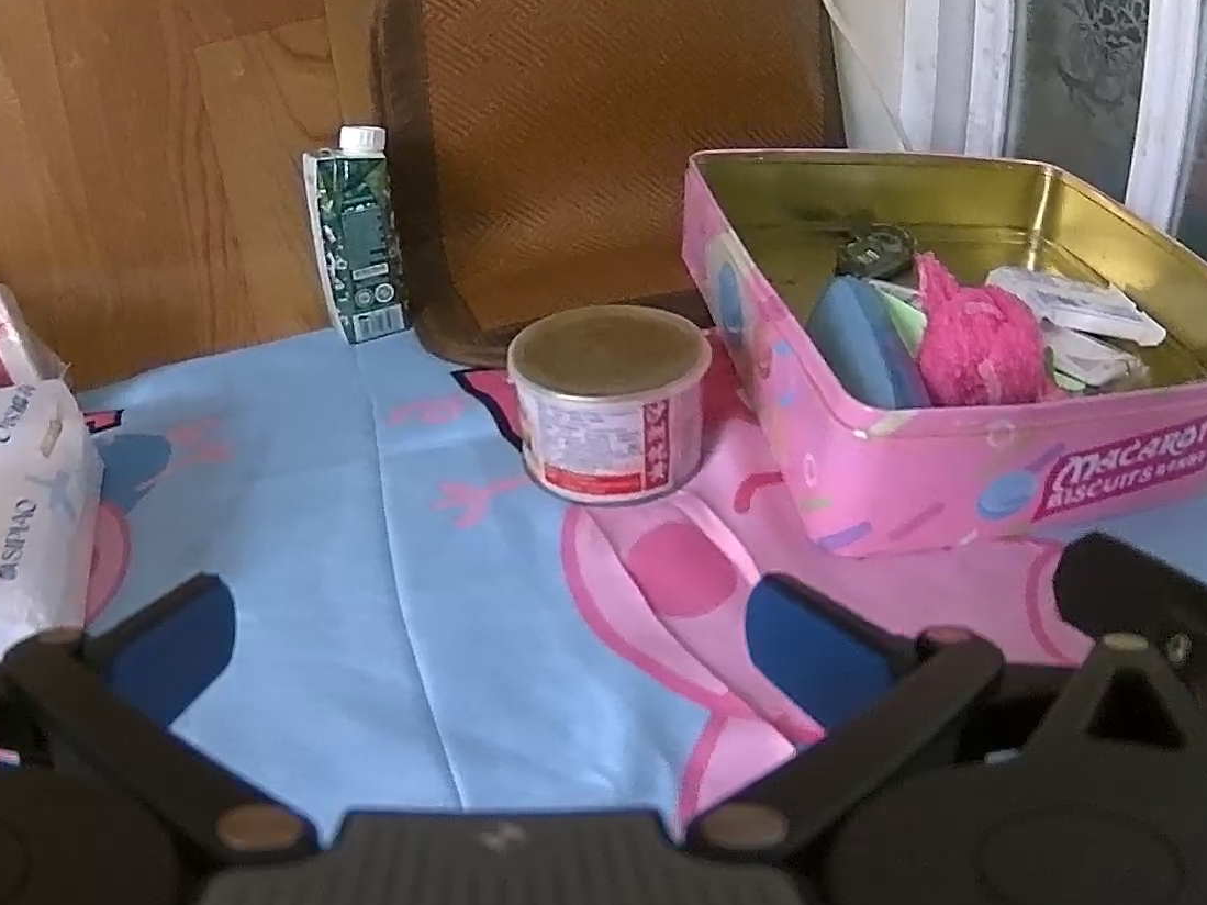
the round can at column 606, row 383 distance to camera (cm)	31.9
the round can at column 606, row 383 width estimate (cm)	7.3
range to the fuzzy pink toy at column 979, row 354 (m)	0.297
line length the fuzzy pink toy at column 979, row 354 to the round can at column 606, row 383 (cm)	15.8
